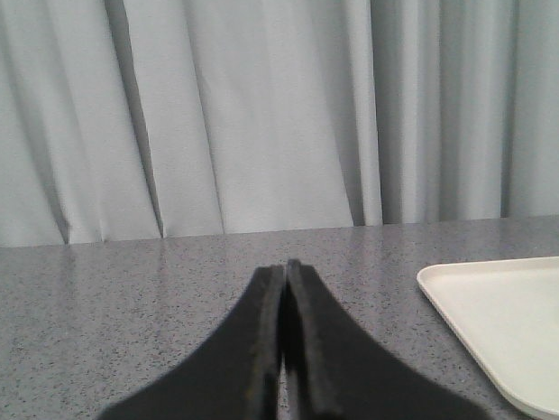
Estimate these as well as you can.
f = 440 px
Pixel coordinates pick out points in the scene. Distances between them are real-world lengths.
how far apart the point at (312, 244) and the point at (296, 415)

The point at (312, 244) and the point at (296, 415) are 0.487 m apart.

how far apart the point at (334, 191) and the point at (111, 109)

The point at (334, 191) and the point at (111, 109) are 0.329 m apart.

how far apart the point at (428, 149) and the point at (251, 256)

The point at (428, 149) and the point at (251, 256) are 0.311 m apart.

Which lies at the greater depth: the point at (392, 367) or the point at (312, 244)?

Between the point at (392, 367) and the point at (312, 244), the more distant from the lens is the point at (312, 244).

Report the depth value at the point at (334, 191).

From where the picture was taken, the point at (334, 191) is about 0.638 m away.

